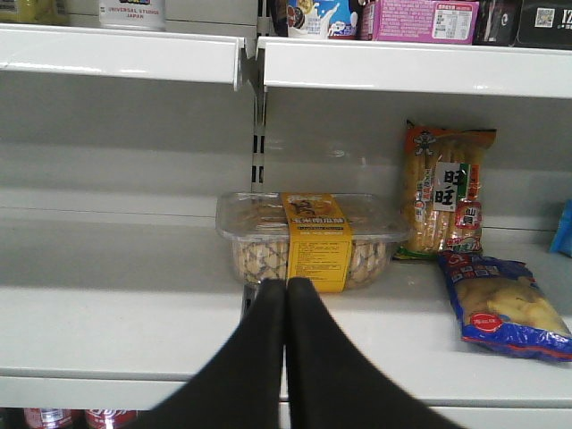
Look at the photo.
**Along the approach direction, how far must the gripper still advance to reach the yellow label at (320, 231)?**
358 millimeters.

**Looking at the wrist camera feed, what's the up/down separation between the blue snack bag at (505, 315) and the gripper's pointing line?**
Down by 206 millimeters.

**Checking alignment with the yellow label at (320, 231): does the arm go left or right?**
Right.

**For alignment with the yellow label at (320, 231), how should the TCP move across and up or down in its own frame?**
Right by 41 millimeters and down by 145 millimeters.

